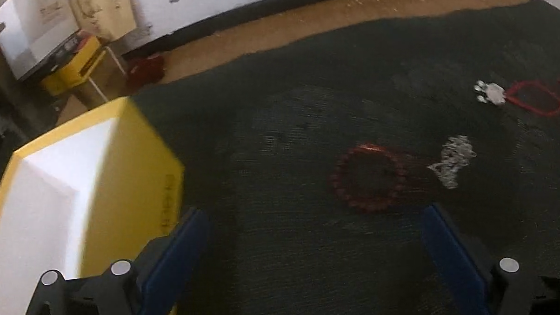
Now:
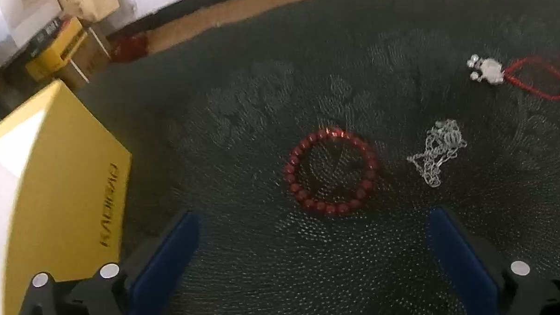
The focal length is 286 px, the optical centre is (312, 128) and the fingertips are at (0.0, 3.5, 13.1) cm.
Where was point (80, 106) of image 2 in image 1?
[140, 119]
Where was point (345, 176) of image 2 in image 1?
[380, 182]
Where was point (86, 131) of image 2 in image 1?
[147, 142]
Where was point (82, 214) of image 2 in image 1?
[143, 219]
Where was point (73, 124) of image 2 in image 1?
[137, 134]
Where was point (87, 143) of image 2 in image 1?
[148, 153]
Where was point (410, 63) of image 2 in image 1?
[428, 87]
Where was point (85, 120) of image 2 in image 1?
[146, 132]
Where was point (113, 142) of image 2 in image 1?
[169, 154]
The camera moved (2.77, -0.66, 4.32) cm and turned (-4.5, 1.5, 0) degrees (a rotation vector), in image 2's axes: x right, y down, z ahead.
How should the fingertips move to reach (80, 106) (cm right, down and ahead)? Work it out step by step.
Match in image 1: (140, 119)
Lens distortion: too large to triangulate
Depth ≈ 17.6 cm
Right of the camera ≈ -18.9 cm
Down from the camera ≈ -1.7 cm
Offset = (right, down, depth) − fingertips = (-18.9, -1.7, 17.6) − (0.0, 3.5, 13.1) = (-18.9, -5.2, 4.5) cm
Is that point where the fingertips would close? no
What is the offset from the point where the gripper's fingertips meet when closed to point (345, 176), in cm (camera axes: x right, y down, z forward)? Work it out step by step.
Match in image 1: (380, 182)
Lens distortion: too large to triangulate
Depth ≈ 19.6 cm
Right of the camera = (x − centre x) × depth ÷ focal length = (345 − 312) × 19.6 ÷ 286 = 2.3 cm
Down from the camera = (y − centre y) × depth ÷ focal length = (176 − 128) × 19.6 ÷ 286 = 3.3 cm
Offset = (right, down, depth) − fingertips = (2.3, 3.3, 19.6) − (0.0, 3.5, 13.1) = (2.3, -0.2, 6.5) cm
Is that point where the fingertips would close? no
